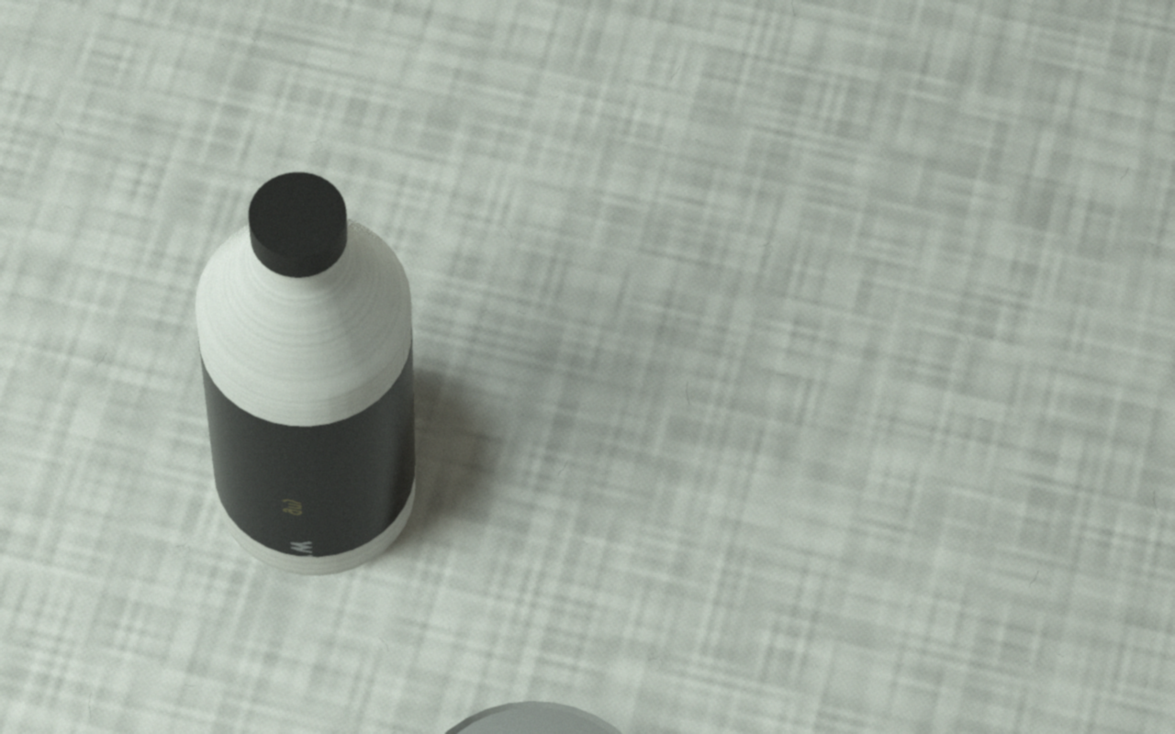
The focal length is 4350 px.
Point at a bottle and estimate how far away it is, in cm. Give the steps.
Position in the image: (308, 382)
Endpoints: (202, 379), (412, 368)
Apparent size = √((412 - 202)² + (379 - 368)²) = 210 px
Real size ≈ 6.7 cm
Distance from the camera = focal length · real size / apparent size = 4350 · 6.7 / 210 = 138.8 cm
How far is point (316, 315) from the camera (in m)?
1.344
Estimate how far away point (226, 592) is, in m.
1.470
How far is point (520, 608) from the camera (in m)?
1.470
